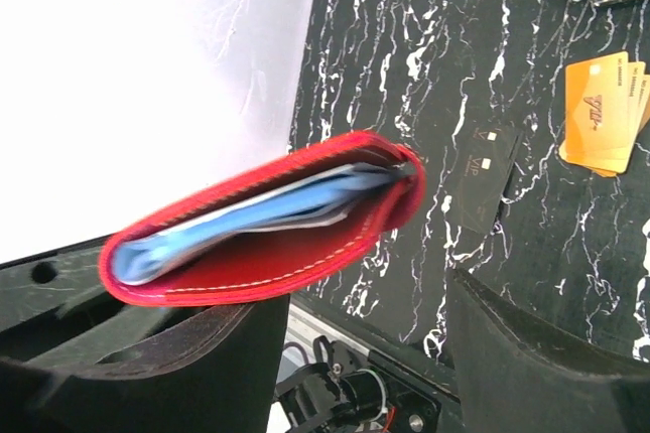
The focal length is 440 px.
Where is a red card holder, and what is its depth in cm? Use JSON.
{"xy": [259, 265], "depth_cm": 11.0}
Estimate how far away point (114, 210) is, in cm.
60.5
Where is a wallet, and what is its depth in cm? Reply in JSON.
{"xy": [280, 225], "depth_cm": 10.6}
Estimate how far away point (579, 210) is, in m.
0.41
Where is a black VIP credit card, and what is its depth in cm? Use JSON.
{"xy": [482, 169], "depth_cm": 48.5}
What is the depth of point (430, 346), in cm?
52.7
